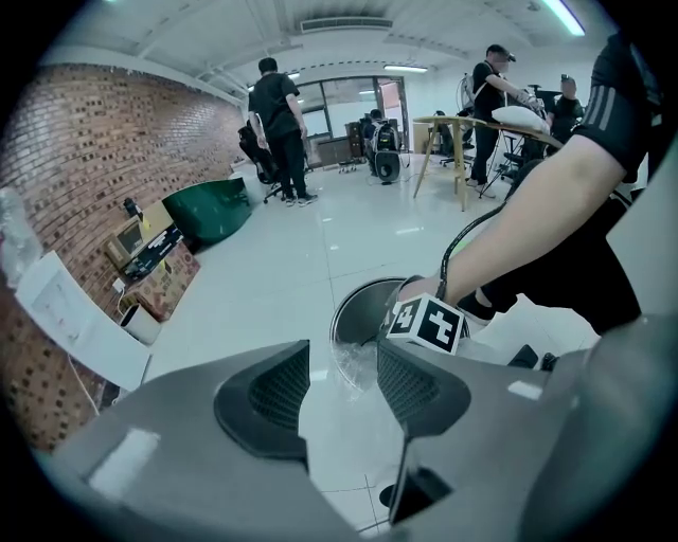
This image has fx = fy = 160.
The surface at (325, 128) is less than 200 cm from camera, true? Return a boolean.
false
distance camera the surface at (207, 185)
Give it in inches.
45.3 in
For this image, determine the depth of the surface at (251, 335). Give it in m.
0.628 m
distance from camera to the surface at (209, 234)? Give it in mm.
1416 mm
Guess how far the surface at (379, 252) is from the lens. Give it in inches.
35.4 in
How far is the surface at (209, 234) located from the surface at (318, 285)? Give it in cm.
150.8 cm
